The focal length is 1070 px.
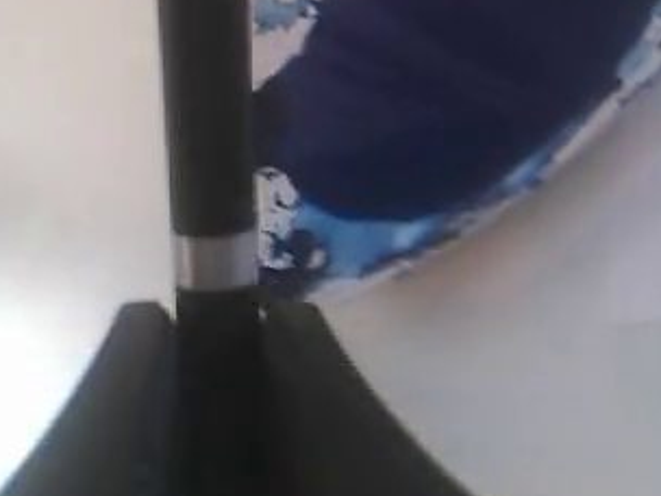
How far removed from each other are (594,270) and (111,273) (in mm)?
312

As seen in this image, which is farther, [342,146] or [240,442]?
[342,146]

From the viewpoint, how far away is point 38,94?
79.7 centimetres

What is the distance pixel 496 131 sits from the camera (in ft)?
1.277

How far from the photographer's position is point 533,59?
1.279ft

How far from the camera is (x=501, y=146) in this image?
15.12 inches

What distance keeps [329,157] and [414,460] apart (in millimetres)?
375

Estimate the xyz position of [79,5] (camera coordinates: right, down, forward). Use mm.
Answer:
(-194, -187, 805)

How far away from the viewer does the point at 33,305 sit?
0.645 m

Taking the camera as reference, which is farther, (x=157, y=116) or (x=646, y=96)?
(x=157, y=116)

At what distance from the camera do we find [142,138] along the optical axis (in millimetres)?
623

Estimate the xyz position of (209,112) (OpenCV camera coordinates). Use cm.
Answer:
(-1.2, -1.3, 10.6)

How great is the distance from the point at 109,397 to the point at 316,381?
1.8cm

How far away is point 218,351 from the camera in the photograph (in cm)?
11.2

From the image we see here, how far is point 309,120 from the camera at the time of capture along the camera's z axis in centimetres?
48.2

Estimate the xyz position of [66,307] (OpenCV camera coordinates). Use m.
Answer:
(-0.151, 0.035, 0.611)

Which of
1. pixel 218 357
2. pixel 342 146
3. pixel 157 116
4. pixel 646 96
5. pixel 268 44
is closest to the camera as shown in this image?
pixel 218 357

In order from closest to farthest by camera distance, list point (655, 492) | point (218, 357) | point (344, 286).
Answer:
point (218, 357), point (655, 492), point (344, 286)

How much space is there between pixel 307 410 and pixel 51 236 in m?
0.598

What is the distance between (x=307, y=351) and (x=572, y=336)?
0.818ft

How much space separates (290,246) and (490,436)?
0.414ft

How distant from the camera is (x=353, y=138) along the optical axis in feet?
1.487
